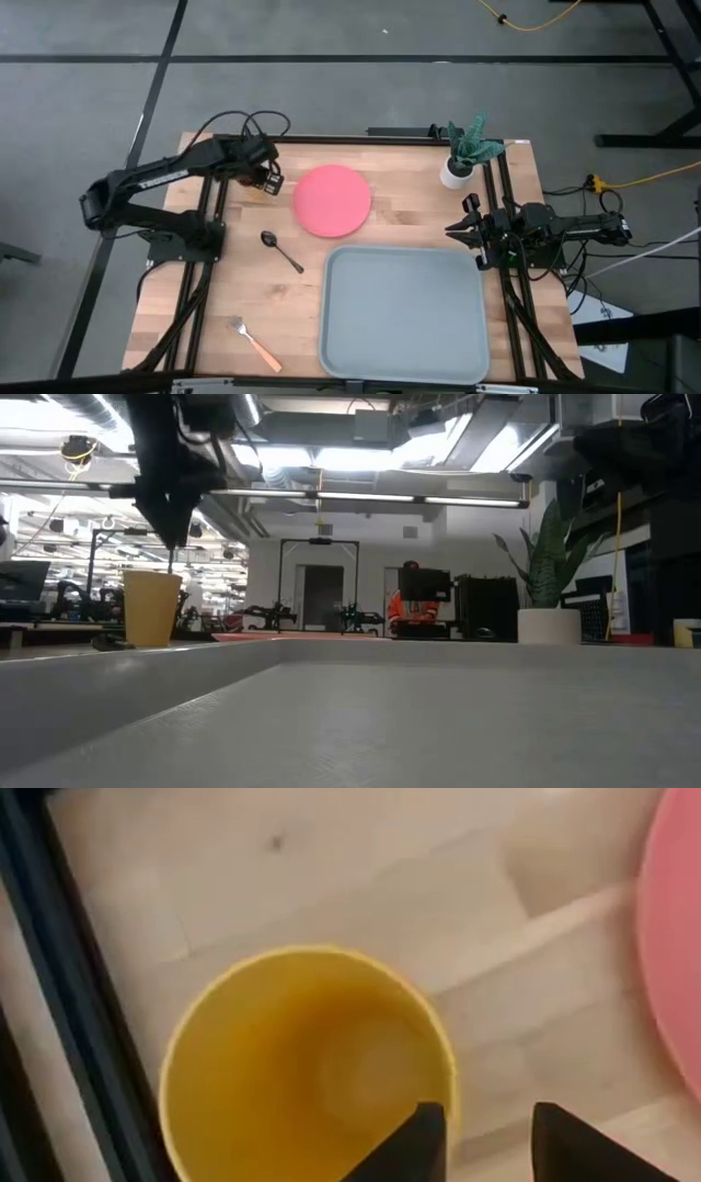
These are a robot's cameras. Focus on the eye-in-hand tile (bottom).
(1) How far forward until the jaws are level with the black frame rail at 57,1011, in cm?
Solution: 12.8cm or so.
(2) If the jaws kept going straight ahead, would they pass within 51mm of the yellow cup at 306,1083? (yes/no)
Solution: no
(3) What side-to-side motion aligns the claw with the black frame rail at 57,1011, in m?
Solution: 0.167m left, roughly.
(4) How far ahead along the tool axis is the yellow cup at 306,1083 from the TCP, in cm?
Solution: 10.3cm or so.
